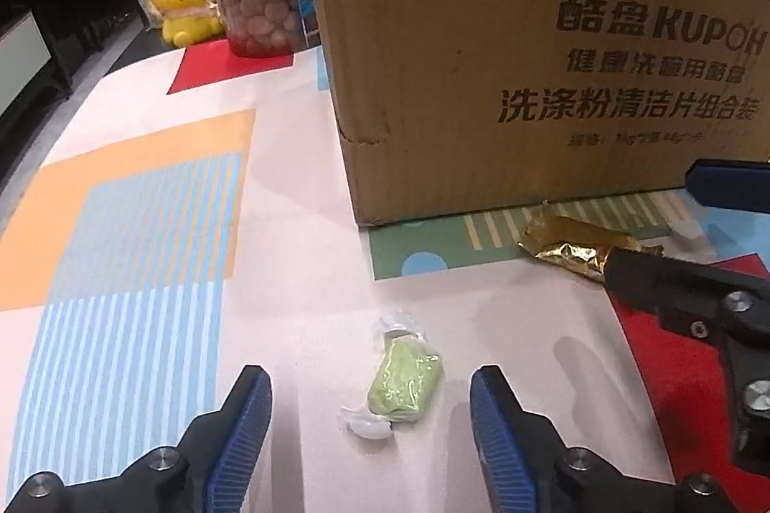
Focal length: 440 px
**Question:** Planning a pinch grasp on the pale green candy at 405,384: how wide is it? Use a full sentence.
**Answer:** Edge to edge, the pale green candy at 405,384 spans 18 mm.

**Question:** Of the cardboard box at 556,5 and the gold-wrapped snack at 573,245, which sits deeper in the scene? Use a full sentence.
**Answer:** Comparing the gold-wrapped snack at 573,245 and the cardboard box at 556,5, the more distant object is the gold-wrapped snack.

